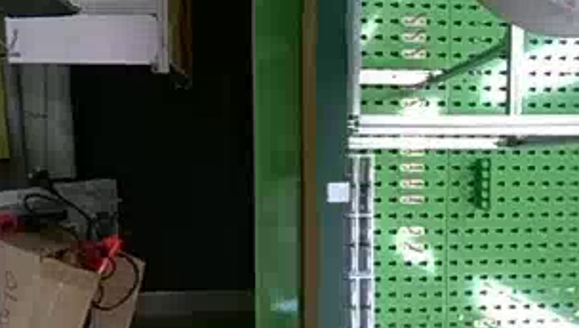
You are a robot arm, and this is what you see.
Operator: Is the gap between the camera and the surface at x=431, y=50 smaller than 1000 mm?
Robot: No
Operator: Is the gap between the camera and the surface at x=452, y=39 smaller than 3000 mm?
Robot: Yes
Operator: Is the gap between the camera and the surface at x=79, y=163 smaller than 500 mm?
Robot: No
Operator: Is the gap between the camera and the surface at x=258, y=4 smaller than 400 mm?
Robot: No
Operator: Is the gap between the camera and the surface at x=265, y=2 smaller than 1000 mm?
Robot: Yes
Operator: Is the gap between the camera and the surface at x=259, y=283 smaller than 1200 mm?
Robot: Yes
